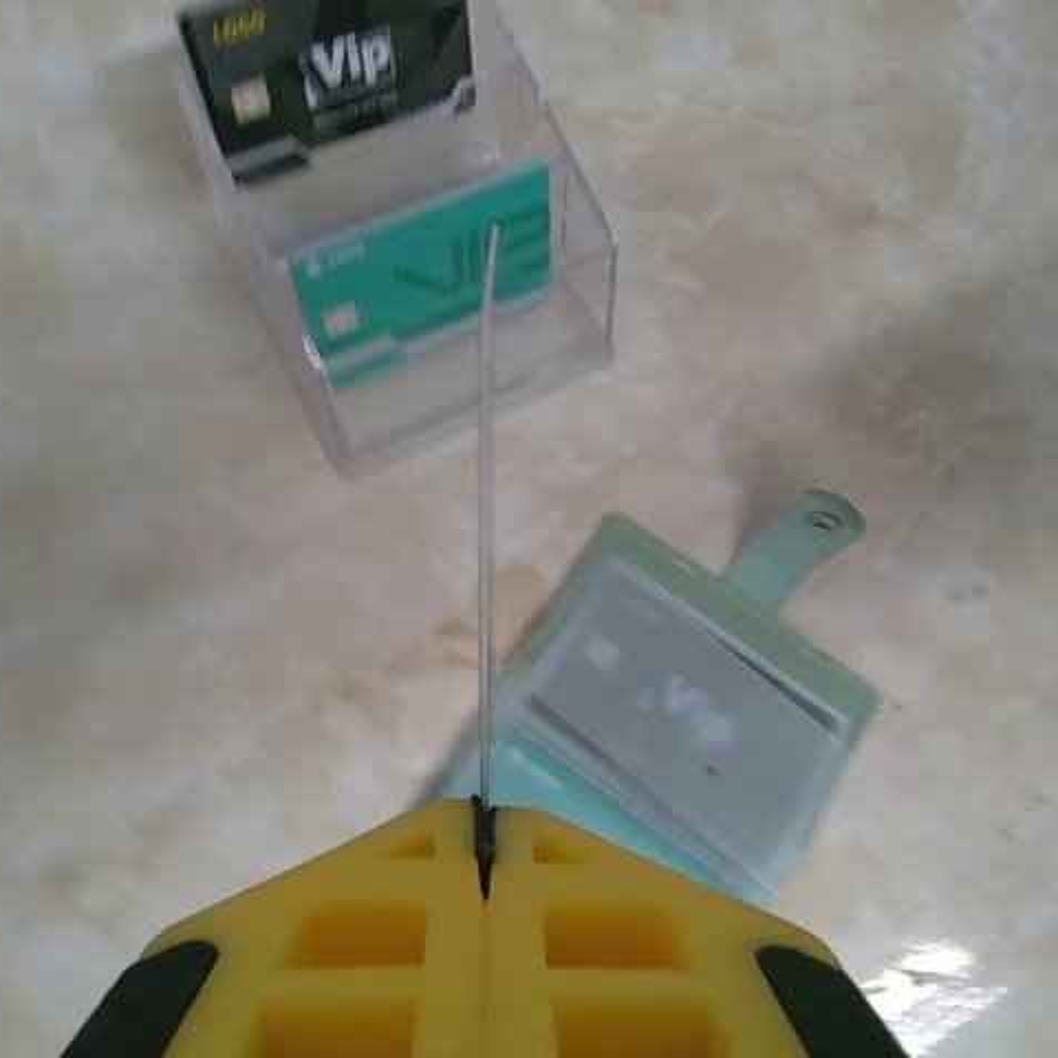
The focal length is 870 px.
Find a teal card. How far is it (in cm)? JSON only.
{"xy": [395, 281], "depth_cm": 26.9}
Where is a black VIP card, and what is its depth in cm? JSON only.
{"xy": [298, 76], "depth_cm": 26.3}
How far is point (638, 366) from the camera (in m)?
0.31
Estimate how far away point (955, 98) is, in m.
0.36
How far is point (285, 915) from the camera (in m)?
0.07
